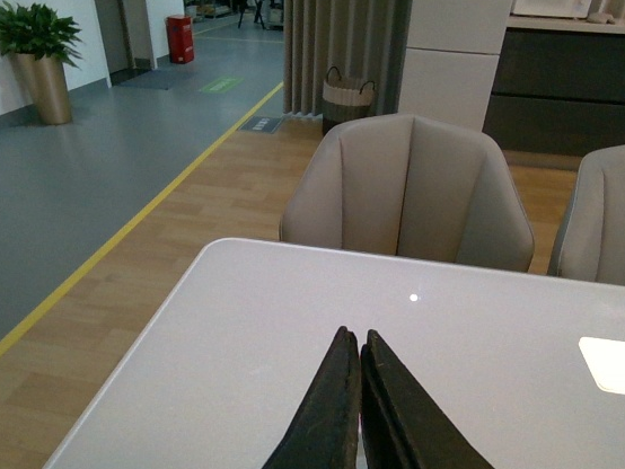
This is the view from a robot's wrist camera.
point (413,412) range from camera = 7.1 cm.
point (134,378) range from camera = 53.9 cm.
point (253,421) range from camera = 48.6 cm.
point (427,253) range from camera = 91.2 cm.
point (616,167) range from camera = 81.6 cm.
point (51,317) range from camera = 170.0 cm.
